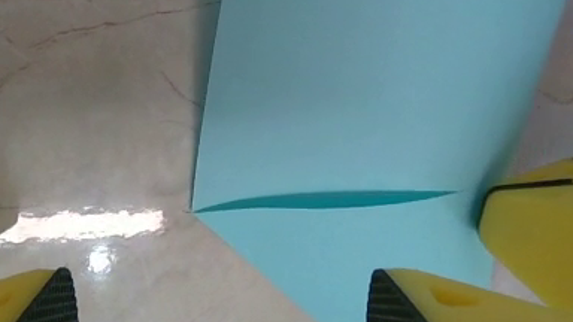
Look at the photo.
the paper located at (x=403, y=17) along-axis offset from fingertips = 6.8 cm
jaw alignment to the paper located at (x=403, y=17) = right: 4.6 cm, up: 2.3 cm
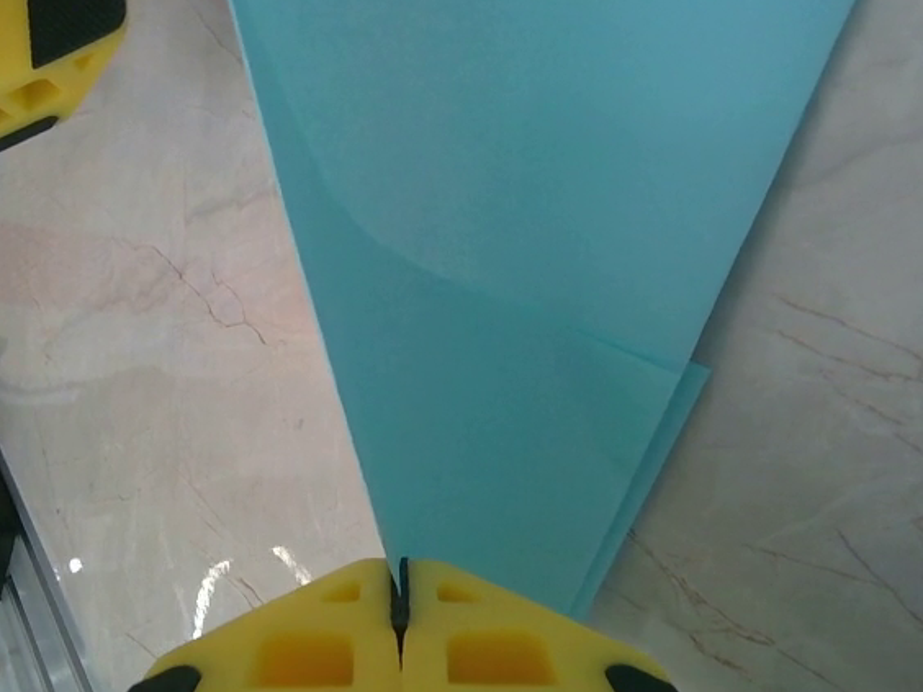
the paper plane located at (x=531, y=254) along-axis offset from fingertips = 4.1 cm
jaw alignment to the paper plane located at (x=531, y=254) = right: 2.3 cm, up: 3.8 cm
